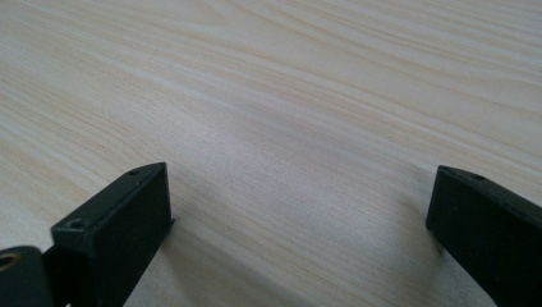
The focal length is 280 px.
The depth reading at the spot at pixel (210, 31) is 14.5 centimetres.
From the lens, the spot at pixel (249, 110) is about 12.3 centimetres away.
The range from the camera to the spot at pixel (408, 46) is 14.1 centimetres.
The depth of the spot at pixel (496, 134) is 11.8 centimetres.
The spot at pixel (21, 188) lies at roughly 10.7 centimetres from the camera.
